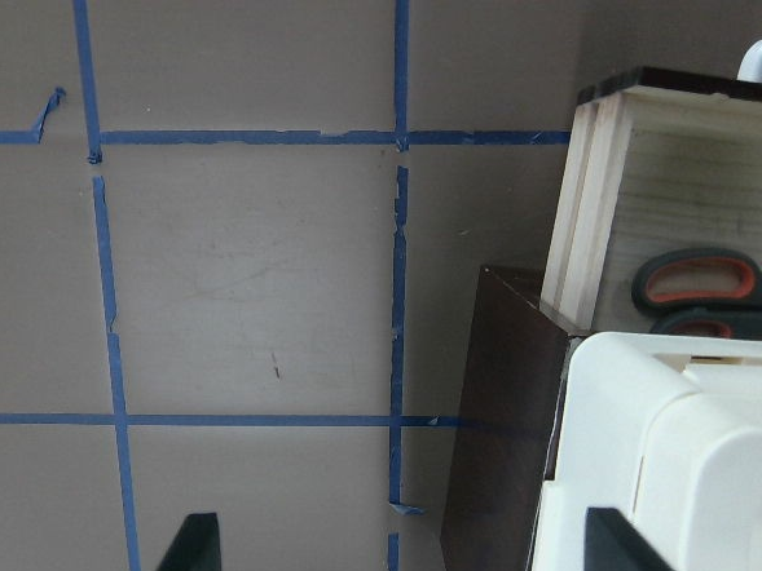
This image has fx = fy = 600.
Would you say the scissors is less than 20 centimetres from the gripper's fingertips? Yes or no?
Answer:
no
